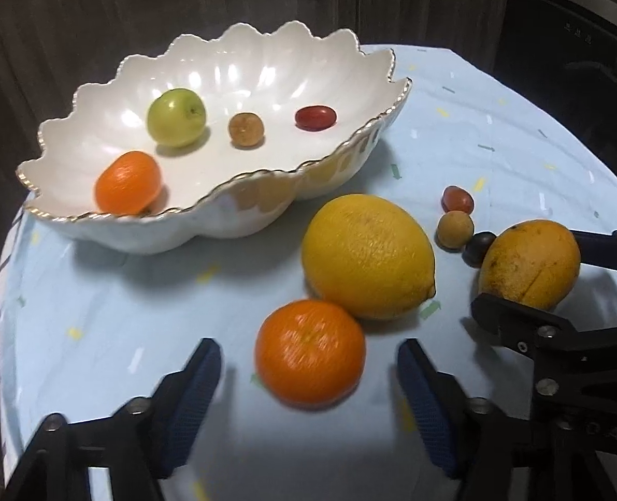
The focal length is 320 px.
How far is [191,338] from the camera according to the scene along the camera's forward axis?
146 mm

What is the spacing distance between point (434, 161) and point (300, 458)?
215 millimetres

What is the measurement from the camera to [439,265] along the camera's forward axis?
16.9cm

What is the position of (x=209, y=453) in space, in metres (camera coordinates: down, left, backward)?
(0.087, 0.043, -0.113)

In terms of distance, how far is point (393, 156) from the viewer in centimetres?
22.6

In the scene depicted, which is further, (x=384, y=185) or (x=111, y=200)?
(x=384, y=185)

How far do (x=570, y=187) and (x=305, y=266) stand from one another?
24.5 centimetres

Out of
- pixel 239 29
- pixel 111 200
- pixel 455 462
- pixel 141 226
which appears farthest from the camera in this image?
pixel 239 29

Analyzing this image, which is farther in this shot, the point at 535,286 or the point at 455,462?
the point at 535,286

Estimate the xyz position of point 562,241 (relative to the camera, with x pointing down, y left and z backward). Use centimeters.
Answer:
(-0.6, -12.8, -12.3)

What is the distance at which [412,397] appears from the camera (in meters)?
0.10

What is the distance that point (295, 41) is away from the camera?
0.27 m

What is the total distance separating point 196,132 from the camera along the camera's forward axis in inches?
8.77

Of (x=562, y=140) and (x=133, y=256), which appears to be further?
(x=562, y=140)

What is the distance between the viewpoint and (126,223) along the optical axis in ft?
0.36

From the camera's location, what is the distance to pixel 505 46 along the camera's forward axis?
55.1 centimetres

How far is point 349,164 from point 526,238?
0.315 feet

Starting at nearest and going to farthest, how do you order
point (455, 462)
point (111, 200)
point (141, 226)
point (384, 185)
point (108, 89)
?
point (455, 462)
point (141, 226)
point (111, 200)
point (384, 185)
point (108, 89)

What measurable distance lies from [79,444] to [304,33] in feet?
1.11

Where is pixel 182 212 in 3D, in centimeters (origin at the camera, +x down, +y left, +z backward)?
(-1.5, 5.0, -11.8)

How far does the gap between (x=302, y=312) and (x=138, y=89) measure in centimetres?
28.2

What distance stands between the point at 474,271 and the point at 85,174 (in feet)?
0.93

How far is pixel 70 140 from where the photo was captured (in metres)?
0.20
